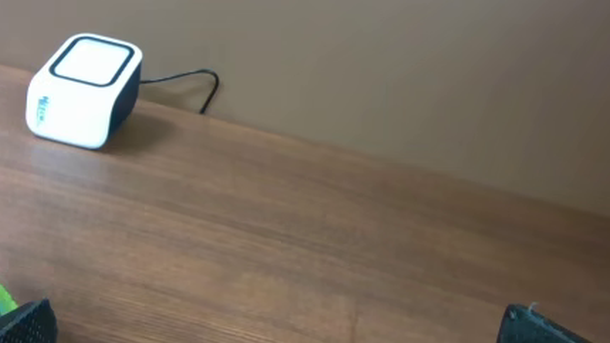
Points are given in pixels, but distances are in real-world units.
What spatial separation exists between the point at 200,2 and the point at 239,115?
0.504ft

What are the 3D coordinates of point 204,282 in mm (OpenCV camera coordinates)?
(-76, 84, 348)

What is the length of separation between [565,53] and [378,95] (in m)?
0.224

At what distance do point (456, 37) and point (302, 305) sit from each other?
0.382m

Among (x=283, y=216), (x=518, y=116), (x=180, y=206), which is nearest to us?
(x=180, y=206)

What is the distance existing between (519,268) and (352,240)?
0.177m

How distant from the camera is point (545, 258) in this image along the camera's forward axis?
1.676 feet

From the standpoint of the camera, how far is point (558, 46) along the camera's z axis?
55.8 centimetres

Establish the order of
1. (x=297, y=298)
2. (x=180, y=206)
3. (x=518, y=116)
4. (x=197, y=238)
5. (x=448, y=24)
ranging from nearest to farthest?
(x=297, y=298)
(x=197, y=238)
(x=180, y=206)
(x=448, y=24)
(x=518, y=116)

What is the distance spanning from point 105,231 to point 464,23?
45.7cm

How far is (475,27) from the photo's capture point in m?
0.554

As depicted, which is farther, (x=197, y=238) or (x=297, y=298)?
(x=197, y=238)

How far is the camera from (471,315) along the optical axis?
0.398 metres

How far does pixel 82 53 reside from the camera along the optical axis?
1.603ft

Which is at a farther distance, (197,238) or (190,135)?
(190,135)

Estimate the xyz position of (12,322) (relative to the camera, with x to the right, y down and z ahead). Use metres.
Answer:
(-0.051, 0.027, 0.078)

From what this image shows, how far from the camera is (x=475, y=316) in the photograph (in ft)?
1.303

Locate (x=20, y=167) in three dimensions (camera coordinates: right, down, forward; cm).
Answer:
(-26.6, -0.3, 41.2)

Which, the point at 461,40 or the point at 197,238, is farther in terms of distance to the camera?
the point at 461,40

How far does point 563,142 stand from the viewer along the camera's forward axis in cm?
61.3

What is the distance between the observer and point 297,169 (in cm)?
54.7

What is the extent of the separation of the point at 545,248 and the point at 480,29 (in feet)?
0.865

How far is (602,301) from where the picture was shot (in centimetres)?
46.7
